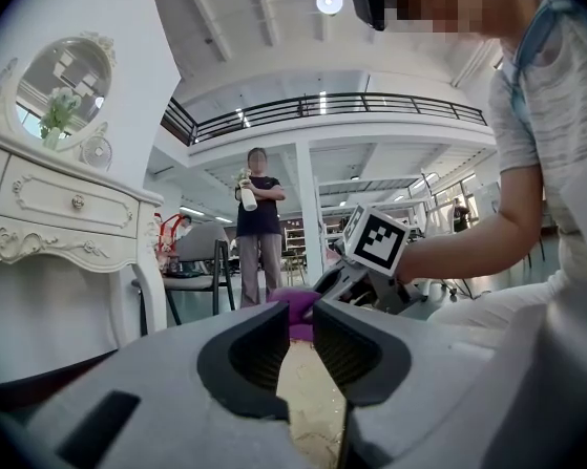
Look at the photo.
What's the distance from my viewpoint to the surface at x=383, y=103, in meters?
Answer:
about 2.37 metres
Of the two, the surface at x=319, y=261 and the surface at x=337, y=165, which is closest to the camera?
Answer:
the surface at x=319, y=261
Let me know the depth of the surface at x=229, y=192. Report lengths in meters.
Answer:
about 4.40 metres
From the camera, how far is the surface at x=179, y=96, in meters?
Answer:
about 2.78 metres
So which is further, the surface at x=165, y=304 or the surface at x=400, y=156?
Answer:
the surface at x=400, y=156
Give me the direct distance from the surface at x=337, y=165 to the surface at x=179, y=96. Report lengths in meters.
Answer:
about 4.62 metres
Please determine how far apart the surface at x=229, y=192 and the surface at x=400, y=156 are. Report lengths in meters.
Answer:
about 4.72 metres
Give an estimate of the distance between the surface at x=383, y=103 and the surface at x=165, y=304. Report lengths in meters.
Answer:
about 4.20 metres
